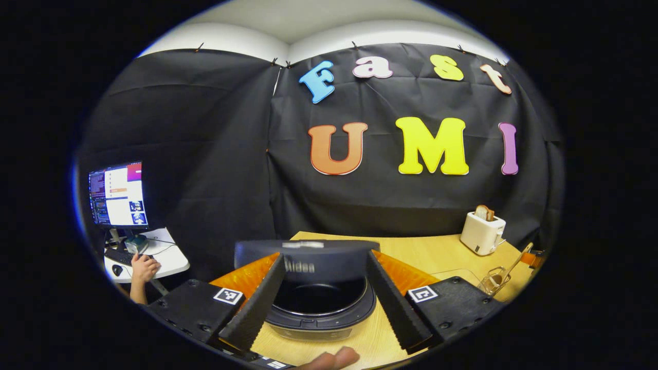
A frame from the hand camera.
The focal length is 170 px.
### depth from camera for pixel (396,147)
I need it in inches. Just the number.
24.7

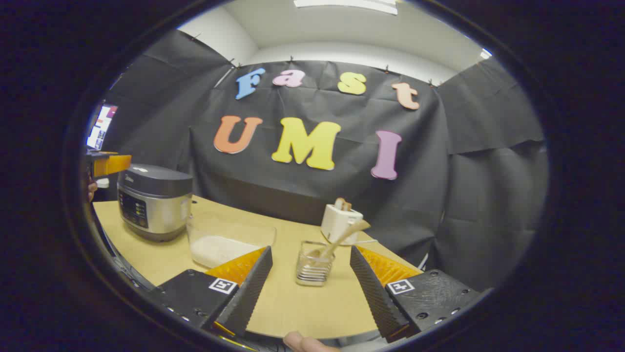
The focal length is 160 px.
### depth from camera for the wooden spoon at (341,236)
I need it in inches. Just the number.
12.3

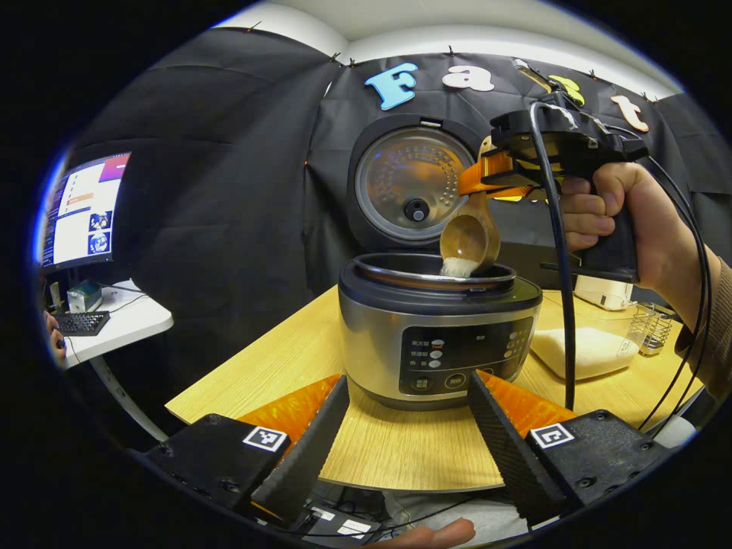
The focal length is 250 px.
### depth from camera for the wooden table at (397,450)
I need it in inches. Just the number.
6.2

